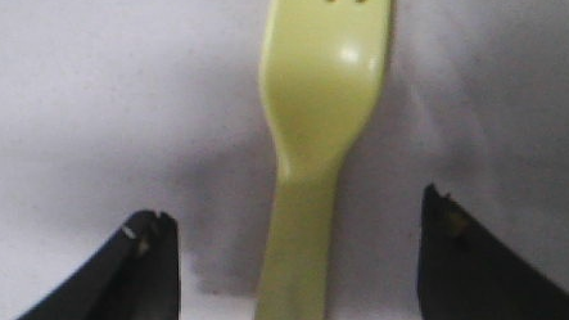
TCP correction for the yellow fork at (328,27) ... Right 0.6 cm, then up 3.6 cm
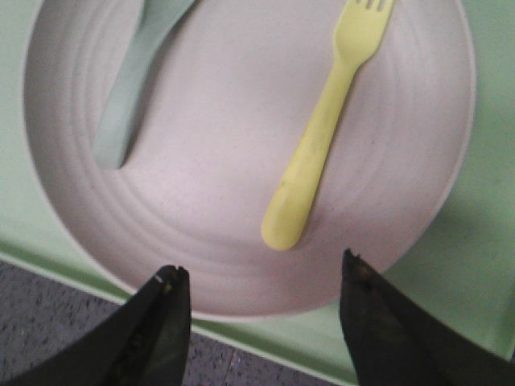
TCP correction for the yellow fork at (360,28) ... Right 5.4 cm, then up 7.4 cm
